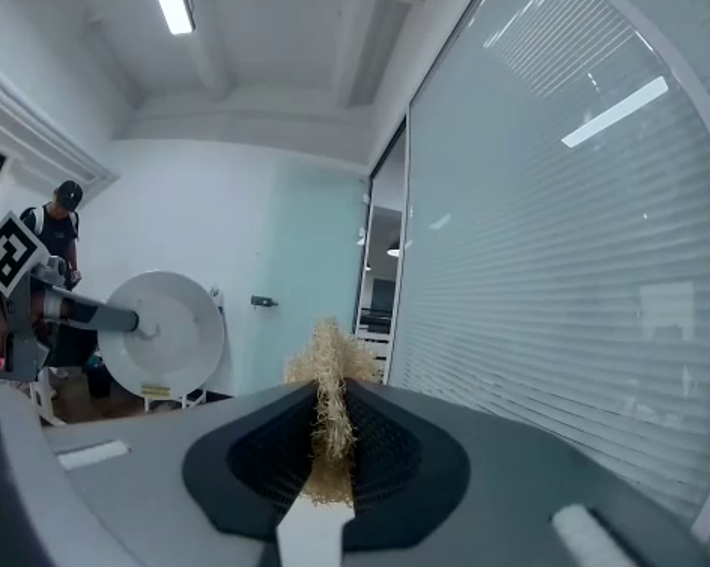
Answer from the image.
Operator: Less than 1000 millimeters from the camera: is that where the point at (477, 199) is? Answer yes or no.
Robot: Yes
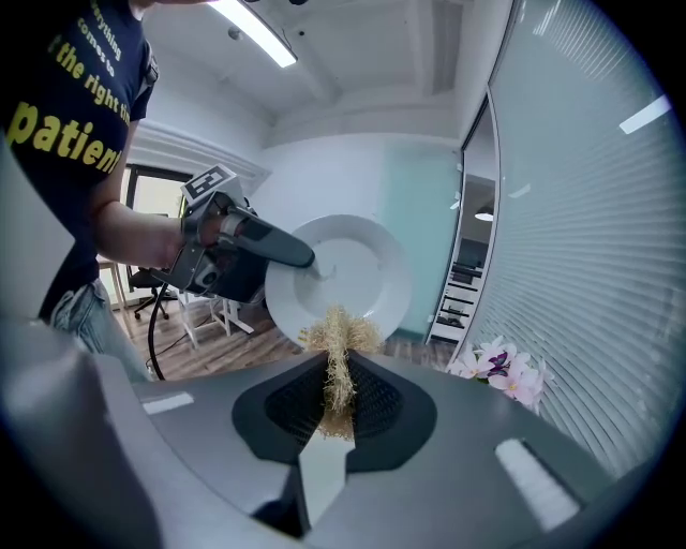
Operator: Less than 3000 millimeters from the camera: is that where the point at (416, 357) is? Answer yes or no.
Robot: Yes
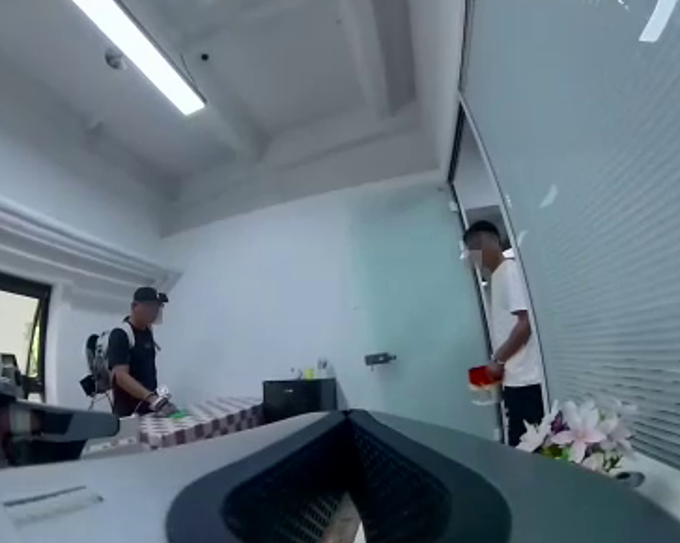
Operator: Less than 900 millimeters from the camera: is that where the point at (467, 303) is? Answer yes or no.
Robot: No
